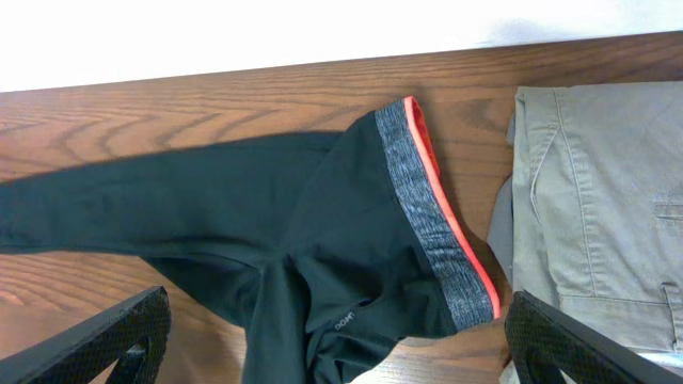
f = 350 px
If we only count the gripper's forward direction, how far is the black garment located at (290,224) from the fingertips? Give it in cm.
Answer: approx. 29.6 cm
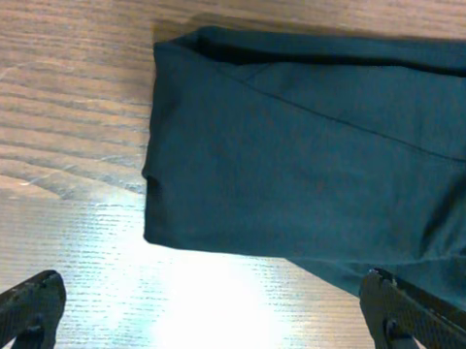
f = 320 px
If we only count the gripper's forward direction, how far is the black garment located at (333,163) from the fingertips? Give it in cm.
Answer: approx. 14.2 cm
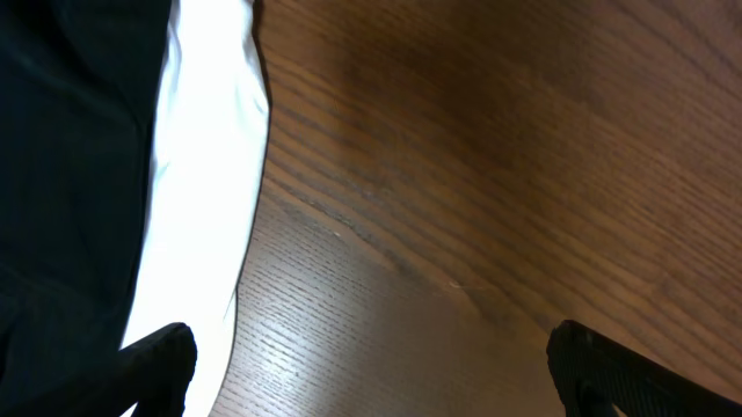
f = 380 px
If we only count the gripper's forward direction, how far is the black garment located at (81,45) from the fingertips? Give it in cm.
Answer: approx. 14.0 cm
